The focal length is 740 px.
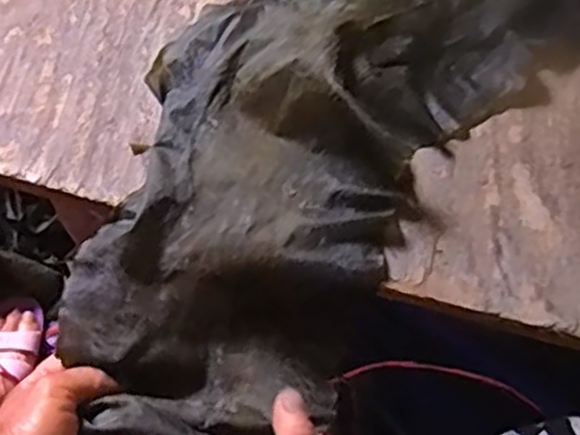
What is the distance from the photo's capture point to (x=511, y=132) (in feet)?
1.672

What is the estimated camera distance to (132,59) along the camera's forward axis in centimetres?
51.1

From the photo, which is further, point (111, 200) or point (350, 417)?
point (350, 417)

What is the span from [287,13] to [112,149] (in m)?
0.150

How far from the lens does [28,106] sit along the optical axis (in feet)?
1.602

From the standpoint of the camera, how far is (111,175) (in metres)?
0.469

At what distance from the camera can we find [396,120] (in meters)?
0.491

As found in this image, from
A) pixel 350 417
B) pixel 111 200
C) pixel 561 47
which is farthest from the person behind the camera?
pixel 350 417

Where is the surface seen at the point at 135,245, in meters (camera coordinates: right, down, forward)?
(-0.094, 0.017, 0.438)

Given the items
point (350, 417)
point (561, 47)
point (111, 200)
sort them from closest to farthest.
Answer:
point (111, 200)
point (561, 47)
point (350, 417)

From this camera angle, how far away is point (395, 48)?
19.97 inches

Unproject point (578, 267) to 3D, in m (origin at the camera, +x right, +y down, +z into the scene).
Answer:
(0.178, 0.032, 0.468)

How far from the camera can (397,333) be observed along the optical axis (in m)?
0.812

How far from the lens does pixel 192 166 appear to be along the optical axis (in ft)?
1.536

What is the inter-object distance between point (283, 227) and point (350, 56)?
12.1 cm

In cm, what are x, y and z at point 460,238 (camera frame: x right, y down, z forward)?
(10.7, 1.4, 47.1)

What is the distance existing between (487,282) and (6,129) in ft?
1.063

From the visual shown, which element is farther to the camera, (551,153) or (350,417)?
(350,417)

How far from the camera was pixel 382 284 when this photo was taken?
1.492ft

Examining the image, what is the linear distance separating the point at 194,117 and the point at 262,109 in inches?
1.77

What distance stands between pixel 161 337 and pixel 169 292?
28 millimetres

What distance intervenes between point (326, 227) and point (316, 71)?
3.82 inches
